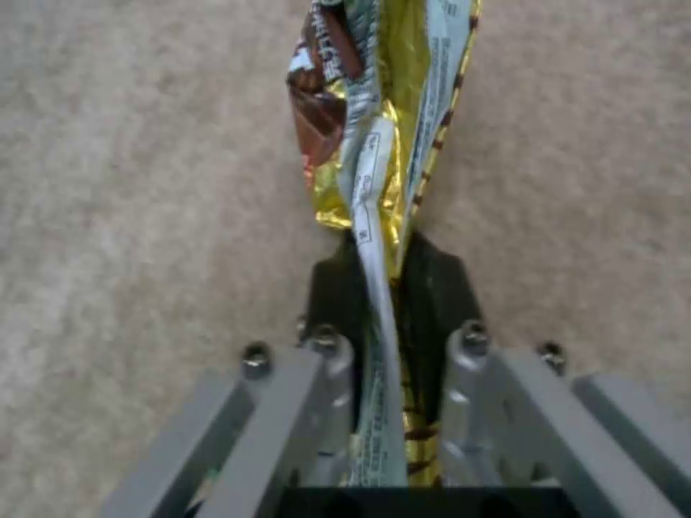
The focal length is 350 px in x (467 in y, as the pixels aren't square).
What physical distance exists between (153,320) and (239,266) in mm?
37

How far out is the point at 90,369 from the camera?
0.135 meters

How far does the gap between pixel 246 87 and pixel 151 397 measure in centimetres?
10.0

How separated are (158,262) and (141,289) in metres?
0.010

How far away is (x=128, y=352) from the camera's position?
0.133m

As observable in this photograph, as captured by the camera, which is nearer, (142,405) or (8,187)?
(142,405)

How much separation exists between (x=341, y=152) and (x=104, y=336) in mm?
108

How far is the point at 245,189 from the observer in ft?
0.460

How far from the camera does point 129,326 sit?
135 mm

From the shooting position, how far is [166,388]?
0.128m

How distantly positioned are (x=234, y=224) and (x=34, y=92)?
11.8 cm

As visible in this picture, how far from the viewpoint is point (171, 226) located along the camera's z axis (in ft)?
0.463

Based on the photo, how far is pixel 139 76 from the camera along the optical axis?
0.516 ft

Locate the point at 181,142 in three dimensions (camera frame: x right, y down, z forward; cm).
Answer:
(-7.0, -3.8, 14.8)

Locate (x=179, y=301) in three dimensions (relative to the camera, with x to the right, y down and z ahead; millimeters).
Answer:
(-65, 12, 134)

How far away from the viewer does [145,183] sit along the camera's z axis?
147 millimetres

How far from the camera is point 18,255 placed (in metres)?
0.149

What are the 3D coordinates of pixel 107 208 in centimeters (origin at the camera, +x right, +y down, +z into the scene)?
(-10.2, -1.7, 14.7)

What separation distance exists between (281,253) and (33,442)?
0.359 feet
